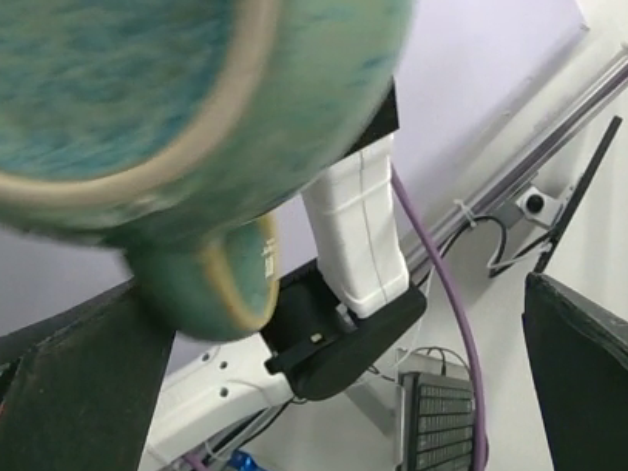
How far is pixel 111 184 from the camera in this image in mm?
93

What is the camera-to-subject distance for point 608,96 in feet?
2.41

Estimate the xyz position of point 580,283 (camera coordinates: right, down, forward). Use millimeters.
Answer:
(474, 85, 1034)

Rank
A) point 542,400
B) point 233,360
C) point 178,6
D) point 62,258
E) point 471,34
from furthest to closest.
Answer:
point 471,34 > point 62,258 > point 233,360 > point 542,400 > point 178,6

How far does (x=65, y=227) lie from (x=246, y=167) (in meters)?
0.03

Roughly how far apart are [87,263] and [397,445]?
1.326 ft

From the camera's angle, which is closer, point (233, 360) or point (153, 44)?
point (153, 44)

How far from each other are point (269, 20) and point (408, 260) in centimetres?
72.3

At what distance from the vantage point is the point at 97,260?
72.2cm

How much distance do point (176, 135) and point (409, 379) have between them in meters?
0.61

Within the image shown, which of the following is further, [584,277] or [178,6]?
[584,277]

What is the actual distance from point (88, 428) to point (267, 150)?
0.06m

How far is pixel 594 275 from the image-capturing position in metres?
1.03

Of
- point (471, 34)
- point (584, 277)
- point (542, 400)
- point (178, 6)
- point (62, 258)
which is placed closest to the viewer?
point (178, 6)

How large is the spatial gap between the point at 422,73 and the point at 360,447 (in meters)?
0.65

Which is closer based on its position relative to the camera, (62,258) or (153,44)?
(153,44)

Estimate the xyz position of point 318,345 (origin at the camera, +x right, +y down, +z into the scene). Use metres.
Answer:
(0.005, 0.086, 0.482)

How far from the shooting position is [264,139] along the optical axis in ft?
0.30

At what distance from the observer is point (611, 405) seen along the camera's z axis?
0.297ft

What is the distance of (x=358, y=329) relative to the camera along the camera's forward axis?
1.578ft

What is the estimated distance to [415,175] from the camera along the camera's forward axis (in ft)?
2.68

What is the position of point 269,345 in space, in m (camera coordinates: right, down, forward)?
(-0.035, 0.089, 0.504)

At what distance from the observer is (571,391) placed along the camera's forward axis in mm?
109
